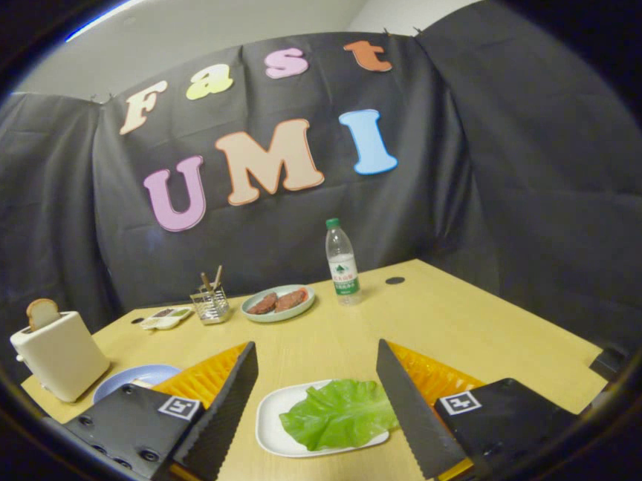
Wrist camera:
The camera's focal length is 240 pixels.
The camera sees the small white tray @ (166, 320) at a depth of 24.0 inches.
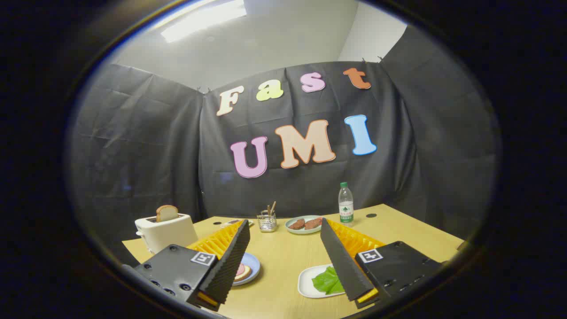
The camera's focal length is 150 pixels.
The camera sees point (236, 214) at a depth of 39.6 inches.
